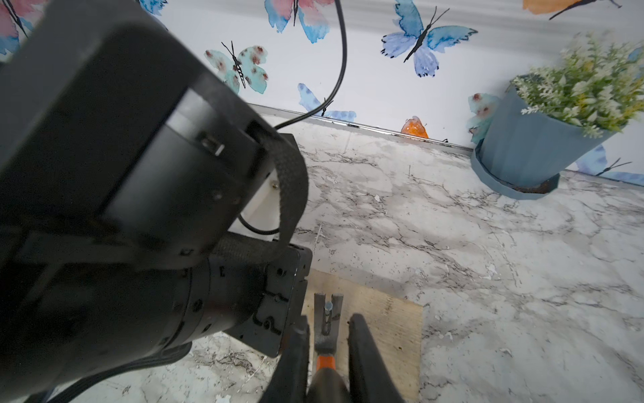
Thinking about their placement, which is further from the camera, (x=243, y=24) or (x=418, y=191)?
(x=243, y=24)

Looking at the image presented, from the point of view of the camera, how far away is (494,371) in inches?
9.56

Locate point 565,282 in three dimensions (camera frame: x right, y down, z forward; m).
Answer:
(0.318, 0.101, 0.296)

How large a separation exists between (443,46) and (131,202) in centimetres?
45.8

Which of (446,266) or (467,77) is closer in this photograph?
(446,266)

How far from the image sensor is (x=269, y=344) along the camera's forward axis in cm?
14.8

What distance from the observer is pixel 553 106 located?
0.287m

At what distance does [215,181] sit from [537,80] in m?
0.437

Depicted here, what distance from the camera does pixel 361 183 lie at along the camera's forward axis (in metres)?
0.388

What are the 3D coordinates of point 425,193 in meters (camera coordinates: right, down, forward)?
(0.169, -0.011, 0.376)

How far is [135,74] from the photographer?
50 mm

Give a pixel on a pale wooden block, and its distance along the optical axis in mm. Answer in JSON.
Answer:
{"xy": [383, 314], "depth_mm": 237}

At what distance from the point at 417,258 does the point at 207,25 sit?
555mm

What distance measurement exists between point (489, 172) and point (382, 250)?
0.235 m

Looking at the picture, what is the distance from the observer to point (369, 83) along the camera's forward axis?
44.3 cm

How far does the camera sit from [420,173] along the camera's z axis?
402mm

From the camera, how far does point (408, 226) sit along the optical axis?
34.1 centimetres

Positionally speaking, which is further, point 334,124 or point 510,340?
point 334,124

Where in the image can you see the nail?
[327,306]
